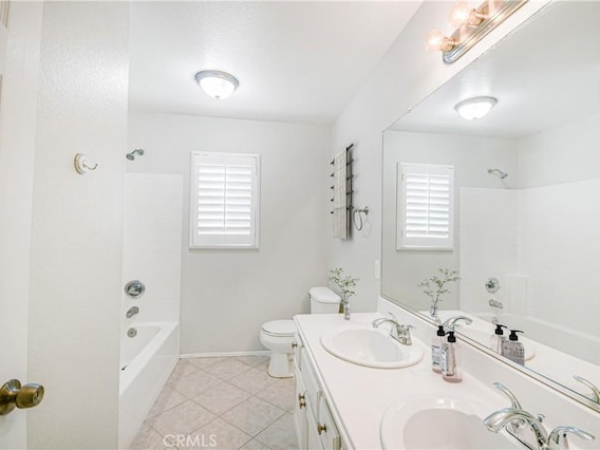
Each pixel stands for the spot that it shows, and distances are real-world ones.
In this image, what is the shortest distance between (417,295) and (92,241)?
5.06 feet

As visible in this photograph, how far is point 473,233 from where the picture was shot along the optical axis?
1188 mm

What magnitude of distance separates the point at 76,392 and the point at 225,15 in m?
1.94

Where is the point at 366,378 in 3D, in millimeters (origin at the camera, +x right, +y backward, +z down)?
(241, -1062, 562)

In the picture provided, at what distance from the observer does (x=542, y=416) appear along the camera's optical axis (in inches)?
31.5

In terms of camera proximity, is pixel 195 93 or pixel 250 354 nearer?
pixel 195 93

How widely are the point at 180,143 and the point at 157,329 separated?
1.84 m

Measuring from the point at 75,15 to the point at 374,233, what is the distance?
1.85 meters

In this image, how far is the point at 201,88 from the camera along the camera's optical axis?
7.87 ft

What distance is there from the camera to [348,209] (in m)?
2.48

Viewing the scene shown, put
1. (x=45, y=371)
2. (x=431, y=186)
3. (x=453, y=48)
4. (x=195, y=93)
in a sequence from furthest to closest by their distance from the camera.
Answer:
(x=195, y=93) > (x=431, y=186) > (x=453, y=48) > (x=45, y=371)

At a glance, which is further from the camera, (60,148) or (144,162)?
(144,162)

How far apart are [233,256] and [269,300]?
606 millimetres

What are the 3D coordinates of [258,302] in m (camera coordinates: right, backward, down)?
(-0.44, -3.07, 0.82)

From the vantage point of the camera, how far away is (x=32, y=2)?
78 cm

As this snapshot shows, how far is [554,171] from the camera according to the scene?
876 millimetres

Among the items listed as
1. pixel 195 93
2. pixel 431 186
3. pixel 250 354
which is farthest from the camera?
pixel 250 354

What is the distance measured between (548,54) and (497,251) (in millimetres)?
642

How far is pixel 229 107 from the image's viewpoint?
9.15 feet

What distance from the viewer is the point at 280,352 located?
2.60 meters

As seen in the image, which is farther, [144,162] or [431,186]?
[144,162]

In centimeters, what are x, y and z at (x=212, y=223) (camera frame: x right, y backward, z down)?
(-91, -301, -2)

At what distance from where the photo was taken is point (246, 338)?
3.05 m
